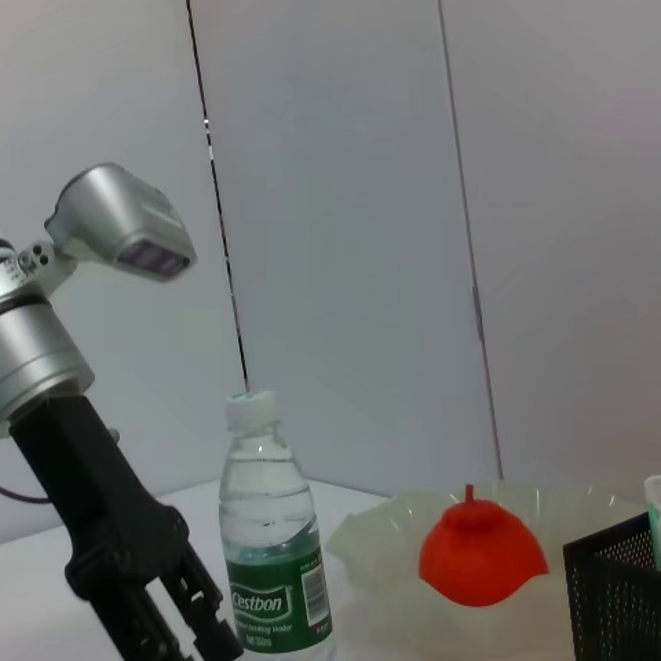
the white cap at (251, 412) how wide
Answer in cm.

approximately 2.2 cm

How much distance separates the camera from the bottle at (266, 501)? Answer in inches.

approximately 19.6 in

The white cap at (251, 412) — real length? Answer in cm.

approximately 3.2 cm

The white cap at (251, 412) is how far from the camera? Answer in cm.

approximately 50.0 cm

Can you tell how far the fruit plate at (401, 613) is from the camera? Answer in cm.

approximately 52.0 cm

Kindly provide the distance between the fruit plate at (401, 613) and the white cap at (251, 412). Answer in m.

approximately 0.158 m

